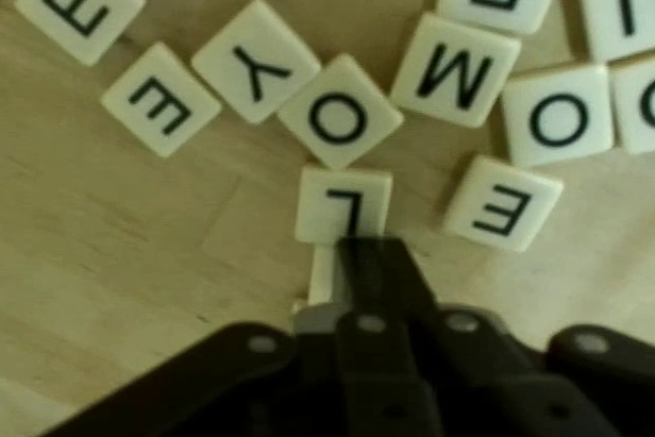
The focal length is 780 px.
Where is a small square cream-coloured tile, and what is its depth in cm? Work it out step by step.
Pixel: (505, 196)
Opposite edges: (456, 190), (545, 220)
Size in the image = sqrt((545 - 456)^2 + (220 - 190)^2) = 94 px
Real size: about 1.9 cm
Distance from the camera = focal length * real size / size in the image = 780 * 1.9 / 94 = 15.8 cm
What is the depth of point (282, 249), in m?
0.179
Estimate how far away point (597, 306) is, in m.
0.176
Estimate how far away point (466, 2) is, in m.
0.139
